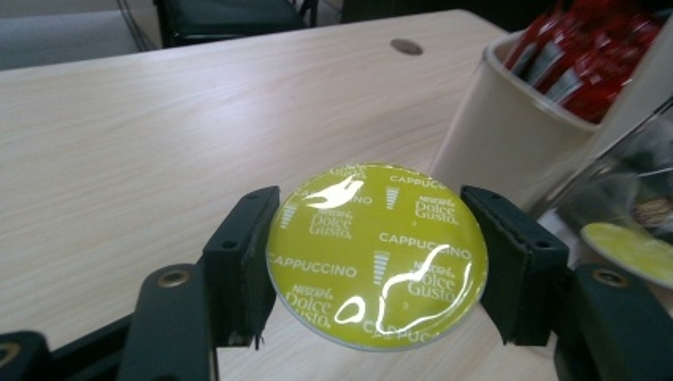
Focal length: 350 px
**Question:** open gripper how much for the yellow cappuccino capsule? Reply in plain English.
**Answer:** The yellow cappuccino capsule is approximately 5.0 cm in width.

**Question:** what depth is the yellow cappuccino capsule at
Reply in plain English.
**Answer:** From the lens, the yellow cappuccino capsule is about 7.8 cm away.

